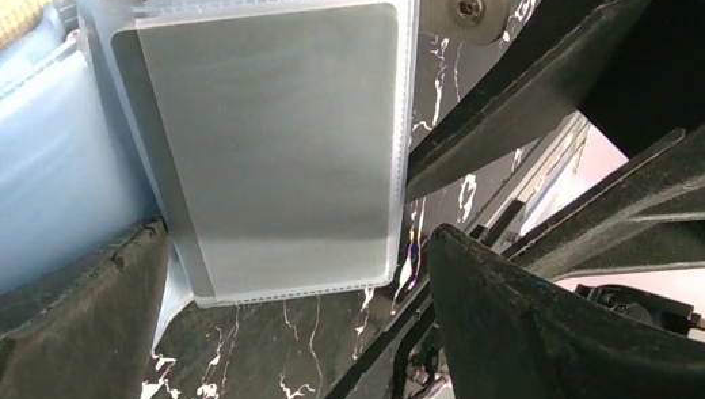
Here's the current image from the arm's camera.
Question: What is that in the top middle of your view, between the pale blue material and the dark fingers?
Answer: It's a clear plastic sleeve with a flat grey, card-like panel inside.

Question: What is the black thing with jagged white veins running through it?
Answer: It's a marble-patterned surface underneath the other things.

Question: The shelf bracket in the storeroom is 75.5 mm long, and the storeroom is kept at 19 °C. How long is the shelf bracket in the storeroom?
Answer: 75.5 mm

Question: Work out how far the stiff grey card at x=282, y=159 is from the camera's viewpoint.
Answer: 12.8 cm.

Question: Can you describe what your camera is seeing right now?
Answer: I see a clear plastic sleeve with a flat grey panel in it, next to pale blue material on a black, white-veined surface, with dark gripper fingers around it.

